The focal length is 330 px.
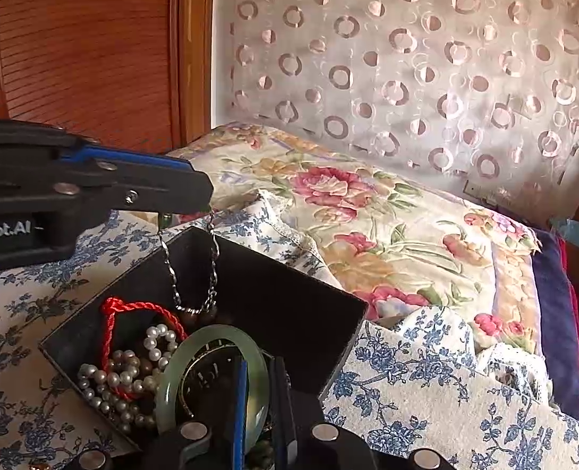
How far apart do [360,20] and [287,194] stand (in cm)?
131.1

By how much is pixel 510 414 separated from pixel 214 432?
220mm

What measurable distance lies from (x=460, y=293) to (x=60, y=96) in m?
1.194

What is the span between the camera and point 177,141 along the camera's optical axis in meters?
1.281

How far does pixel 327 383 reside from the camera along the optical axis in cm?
12.9

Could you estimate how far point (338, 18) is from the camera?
1588mm

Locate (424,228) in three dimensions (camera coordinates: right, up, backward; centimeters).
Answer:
(41.0, 3.2, -94.0)

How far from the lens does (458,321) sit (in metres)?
0.504

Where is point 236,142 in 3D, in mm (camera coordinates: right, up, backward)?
(-195, 364, -1223)

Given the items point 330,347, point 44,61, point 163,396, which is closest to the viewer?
point 163,396

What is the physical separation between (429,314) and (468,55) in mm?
1619

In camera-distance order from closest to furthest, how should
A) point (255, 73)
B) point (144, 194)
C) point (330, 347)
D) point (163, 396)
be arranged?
point (144, 194), point (163, 396), point (330, 347), point (255, 73)

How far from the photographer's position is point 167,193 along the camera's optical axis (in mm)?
114

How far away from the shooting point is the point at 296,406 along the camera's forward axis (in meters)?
0.086

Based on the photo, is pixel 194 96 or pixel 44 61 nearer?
pixel 44 61

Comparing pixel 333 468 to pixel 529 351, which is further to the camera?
pixel 529 351

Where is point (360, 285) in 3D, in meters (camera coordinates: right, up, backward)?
(0.150, -0.104, -0.674)

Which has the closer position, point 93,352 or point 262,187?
point 93,352

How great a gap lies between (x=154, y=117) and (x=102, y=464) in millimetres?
1273

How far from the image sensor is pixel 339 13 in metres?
1.569

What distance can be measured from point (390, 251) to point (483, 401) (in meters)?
0.639

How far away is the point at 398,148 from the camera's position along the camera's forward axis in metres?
1.856

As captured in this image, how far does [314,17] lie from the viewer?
1636mm
